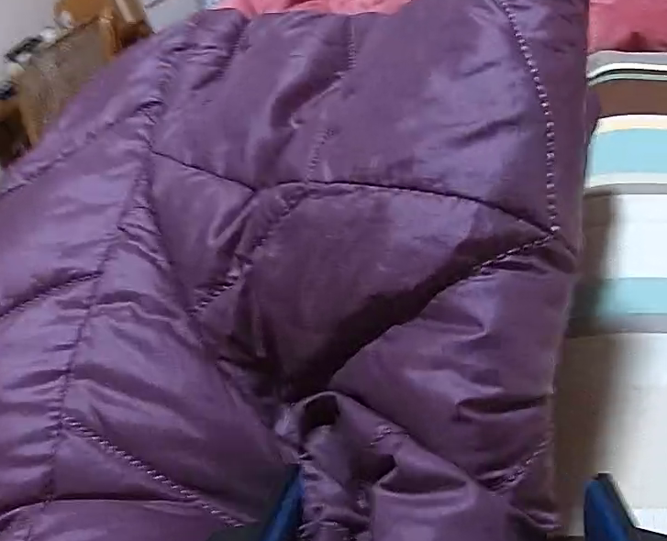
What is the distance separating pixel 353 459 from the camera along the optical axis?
4.24 inches

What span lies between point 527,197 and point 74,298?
0.371 ft

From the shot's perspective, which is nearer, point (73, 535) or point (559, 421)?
point (73, 535)

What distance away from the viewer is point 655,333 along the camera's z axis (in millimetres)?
150

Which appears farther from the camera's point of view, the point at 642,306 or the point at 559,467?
the point at 642,306

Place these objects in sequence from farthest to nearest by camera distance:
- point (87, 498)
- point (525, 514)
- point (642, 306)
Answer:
point (642, 306) → point (87, 498) → point (525, 514)

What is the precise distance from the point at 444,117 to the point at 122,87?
0.138 m

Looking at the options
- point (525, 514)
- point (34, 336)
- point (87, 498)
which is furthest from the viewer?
point (34, 336)

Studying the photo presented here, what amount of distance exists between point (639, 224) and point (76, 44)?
1.513 meters

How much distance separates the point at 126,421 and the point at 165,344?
20mm

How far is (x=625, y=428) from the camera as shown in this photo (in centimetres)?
13.2

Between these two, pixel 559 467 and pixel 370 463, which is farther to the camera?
pixel 559 467

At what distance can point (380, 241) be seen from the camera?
10.8 cm

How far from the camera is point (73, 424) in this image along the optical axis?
121 mm

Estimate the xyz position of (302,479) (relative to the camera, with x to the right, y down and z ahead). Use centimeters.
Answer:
(-0.7, 4.2, 11.0)

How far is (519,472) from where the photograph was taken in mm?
94

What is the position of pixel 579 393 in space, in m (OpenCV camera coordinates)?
(0.069, 0.034, 0.145)

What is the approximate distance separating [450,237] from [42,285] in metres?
0.113

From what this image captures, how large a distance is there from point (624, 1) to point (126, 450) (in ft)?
1.734

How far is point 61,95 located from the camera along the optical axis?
1412 mm

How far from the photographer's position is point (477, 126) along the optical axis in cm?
11.0

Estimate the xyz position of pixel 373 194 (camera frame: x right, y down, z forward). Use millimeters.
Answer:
(8, -15, 114)

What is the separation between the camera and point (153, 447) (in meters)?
0.117
